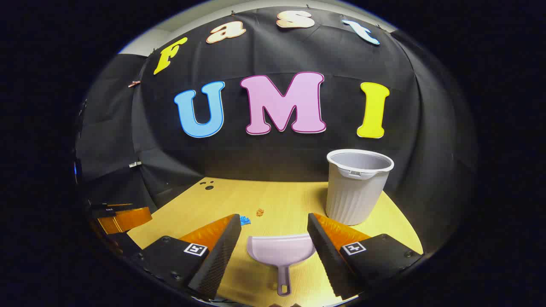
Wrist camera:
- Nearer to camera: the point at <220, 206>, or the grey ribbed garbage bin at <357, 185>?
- The grey ribbed garbage bin at <357, 185> is nearer.
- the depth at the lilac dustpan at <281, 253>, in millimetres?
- The depth is 298 millimetres.
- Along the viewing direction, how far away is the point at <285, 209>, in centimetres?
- I'd estimate 52.1 centimetres.
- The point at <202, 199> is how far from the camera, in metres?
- Depth: 0.612 metres.
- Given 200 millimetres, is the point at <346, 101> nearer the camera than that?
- No
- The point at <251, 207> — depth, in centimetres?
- It's 55.2 centimetres away.
